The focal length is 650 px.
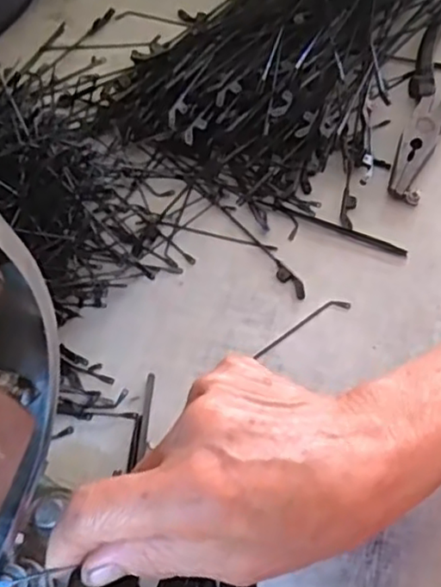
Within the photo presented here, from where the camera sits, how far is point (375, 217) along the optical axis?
38.6cm

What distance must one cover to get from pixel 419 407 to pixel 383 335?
0.341ft

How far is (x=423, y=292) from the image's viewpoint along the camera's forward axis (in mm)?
361

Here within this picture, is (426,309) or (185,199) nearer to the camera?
(426,309)

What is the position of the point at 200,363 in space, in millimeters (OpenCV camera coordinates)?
(-10, 38, 357)

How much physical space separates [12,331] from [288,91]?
245mm

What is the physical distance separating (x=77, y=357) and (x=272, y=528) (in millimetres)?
181

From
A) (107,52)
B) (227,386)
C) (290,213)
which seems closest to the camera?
(227,386)

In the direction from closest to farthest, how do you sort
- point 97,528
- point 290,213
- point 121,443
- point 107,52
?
point 97,528 → point 121,443 → point 290,213 → point 107,52

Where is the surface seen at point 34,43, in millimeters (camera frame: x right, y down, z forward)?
(-137, -187, 498)

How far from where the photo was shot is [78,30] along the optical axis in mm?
492

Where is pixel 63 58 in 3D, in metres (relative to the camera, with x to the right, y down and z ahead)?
(-0.113, -0.171, 0.483)

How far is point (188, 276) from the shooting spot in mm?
385

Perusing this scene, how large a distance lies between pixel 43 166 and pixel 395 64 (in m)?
0.253

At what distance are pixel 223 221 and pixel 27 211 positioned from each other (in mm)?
111

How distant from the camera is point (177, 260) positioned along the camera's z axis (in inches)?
15.34

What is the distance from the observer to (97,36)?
493 millimetres

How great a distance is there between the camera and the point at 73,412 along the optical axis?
35.0 cm

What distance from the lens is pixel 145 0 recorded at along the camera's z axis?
0.508 m

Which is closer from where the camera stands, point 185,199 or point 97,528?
point 97,528

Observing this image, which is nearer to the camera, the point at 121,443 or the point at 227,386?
the point at 227,386

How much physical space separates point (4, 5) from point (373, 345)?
37.4 cm

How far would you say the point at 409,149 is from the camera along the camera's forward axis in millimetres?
396
